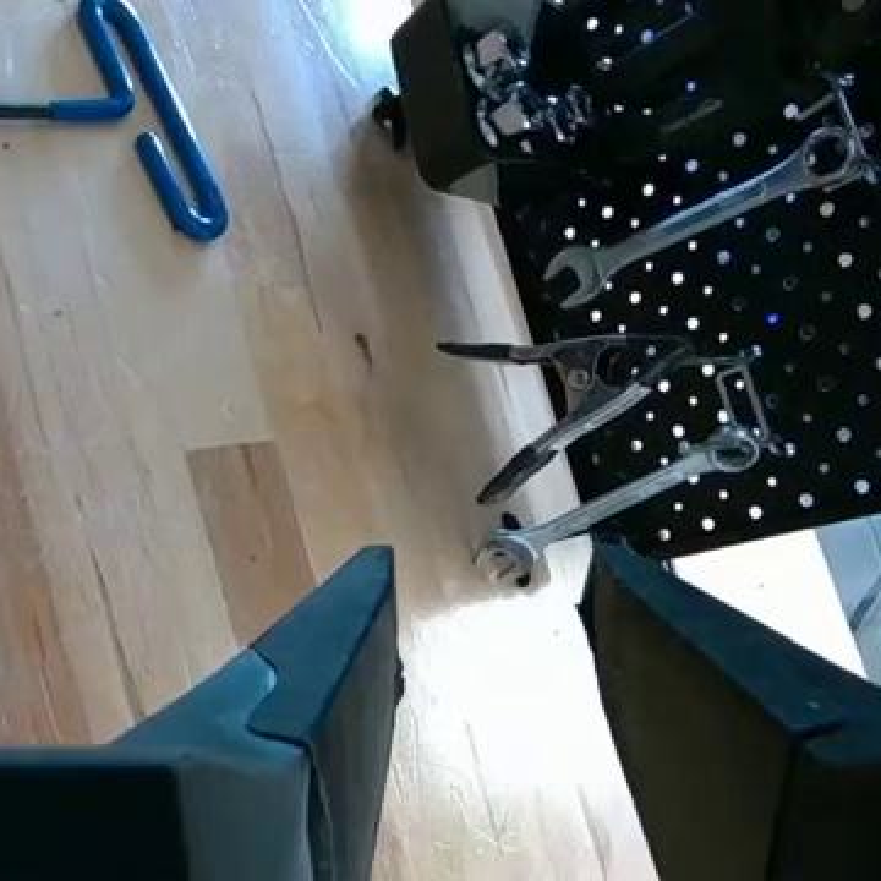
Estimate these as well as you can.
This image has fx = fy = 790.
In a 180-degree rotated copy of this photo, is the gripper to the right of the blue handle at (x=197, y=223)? no
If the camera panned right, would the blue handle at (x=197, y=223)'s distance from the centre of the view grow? yes
